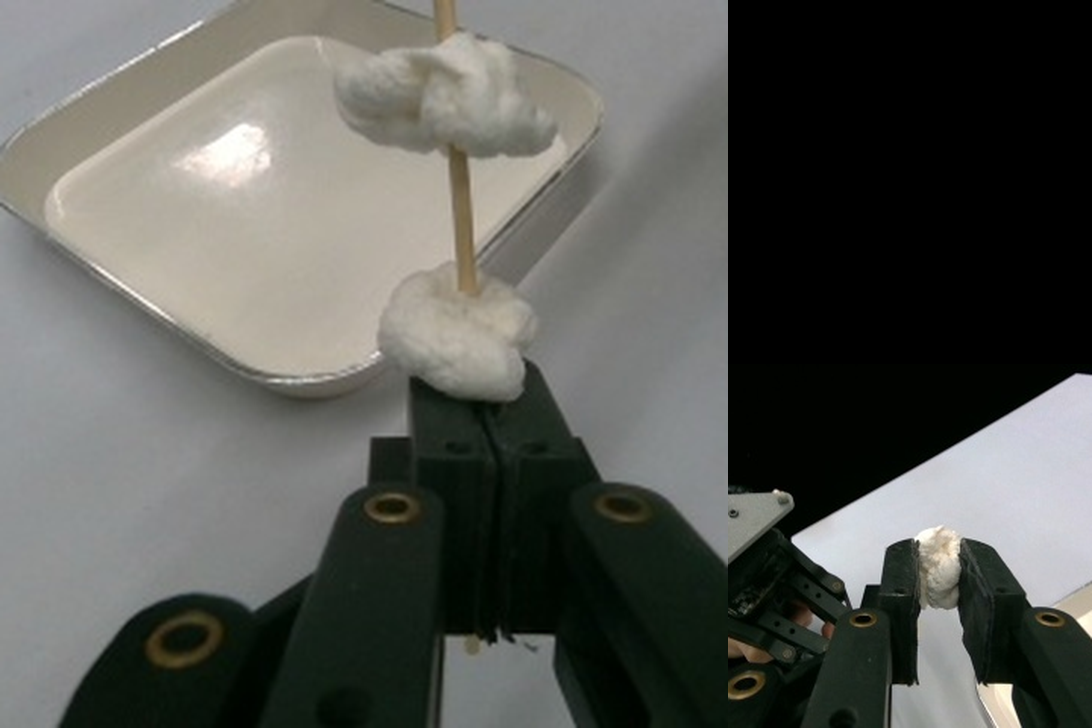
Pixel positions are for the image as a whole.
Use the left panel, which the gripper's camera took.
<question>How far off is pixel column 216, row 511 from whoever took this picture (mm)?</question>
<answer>153 millimetres.</answer>
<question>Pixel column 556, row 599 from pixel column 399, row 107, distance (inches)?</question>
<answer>2.8 inches.</answer>
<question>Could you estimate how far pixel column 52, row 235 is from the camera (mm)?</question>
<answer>186 millimetres.</answer>
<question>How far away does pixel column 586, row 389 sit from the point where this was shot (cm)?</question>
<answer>16.4 centimetres.</answer>
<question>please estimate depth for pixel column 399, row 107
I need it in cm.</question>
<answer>9.7 centimetres.</answer>
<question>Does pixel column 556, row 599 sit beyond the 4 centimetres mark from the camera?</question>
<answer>Yes.</answer>
